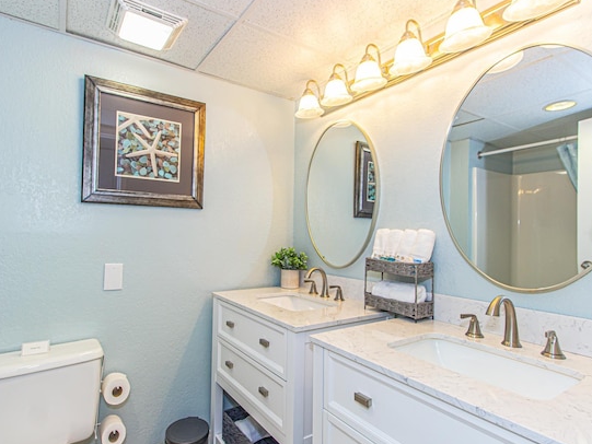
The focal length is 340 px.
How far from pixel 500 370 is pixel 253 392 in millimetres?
958

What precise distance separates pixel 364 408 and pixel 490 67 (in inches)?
50.0

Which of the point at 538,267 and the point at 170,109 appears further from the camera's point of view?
the point at 170,109

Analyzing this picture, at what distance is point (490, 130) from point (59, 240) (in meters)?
1.88

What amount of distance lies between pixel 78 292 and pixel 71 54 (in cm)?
113

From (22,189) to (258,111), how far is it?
4.38 feet

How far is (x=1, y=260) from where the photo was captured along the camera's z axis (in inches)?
54.2

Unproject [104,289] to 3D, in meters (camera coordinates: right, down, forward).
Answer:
(-0.95, 0.33, 1.61)

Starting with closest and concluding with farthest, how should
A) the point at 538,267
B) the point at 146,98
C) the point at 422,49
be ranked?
the point at 538,267 < the point at 422,49 < the point at 146,98

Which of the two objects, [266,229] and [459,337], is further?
[266,229]

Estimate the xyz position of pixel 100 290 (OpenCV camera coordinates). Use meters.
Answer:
(-0.96, 0.34, 1.60)

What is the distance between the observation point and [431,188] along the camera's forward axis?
1.49 meters

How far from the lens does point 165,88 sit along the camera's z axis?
180cm

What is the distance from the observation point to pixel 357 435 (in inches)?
38.2

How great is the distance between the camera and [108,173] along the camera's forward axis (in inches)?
63.3

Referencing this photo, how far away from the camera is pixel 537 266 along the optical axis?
3.80ft

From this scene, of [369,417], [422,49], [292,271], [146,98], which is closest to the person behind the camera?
[369,417]

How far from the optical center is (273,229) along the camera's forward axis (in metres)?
2.20

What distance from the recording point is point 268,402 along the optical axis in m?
1.37

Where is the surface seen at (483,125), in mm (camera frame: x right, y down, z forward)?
(710, -370, 1344)

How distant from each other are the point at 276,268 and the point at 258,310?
73cm

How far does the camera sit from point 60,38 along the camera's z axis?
1.52m

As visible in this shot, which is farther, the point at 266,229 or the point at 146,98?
the point at 266,229
